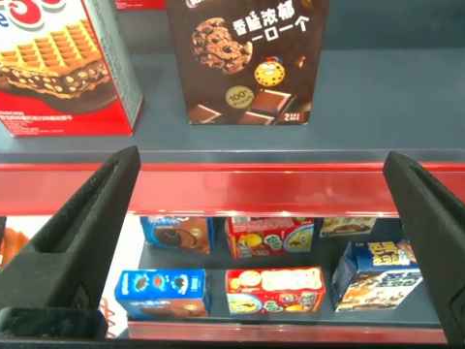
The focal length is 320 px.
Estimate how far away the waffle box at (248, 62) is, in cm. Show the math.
Actual size ≈ 8.7 cm
Edge pixels: (177, 62), (318, 62)
Apparent size = 318 − 177 = 141 px
Distance from the camera = focal length × actual size / apparent size = 320 × 8.7 / 141 = 19.7 cm
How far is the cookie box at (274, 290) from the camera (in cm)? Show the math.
Actual size ≈ 14.8 cm
Edge pixels: (227, 292), (325, 289)
Apparent size = √((325 − 227)² + (292 − 289)²) = 98 px
Distance from the camera = focal length × actual size / apparent size = 320 × 14.8 / 98 = 48.3 cm
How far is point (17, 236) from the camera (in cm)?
33.9
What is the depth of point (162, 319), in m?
0.525
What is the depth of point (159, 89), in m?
0.266
